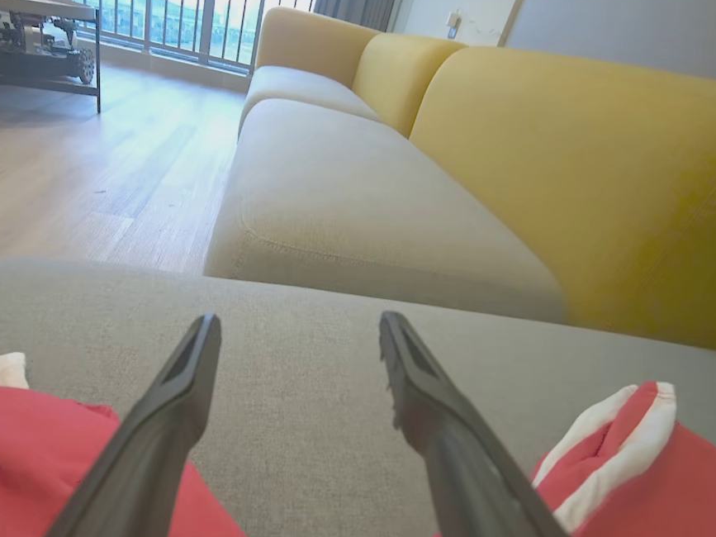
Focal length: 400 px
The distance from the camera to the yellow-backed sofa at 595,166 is 30.0 inches.
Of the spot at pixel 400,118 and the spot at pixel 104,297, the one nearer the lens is the spot at pixel 104,297.
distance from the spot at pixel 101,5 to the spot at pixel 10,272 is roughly 153.1 inches
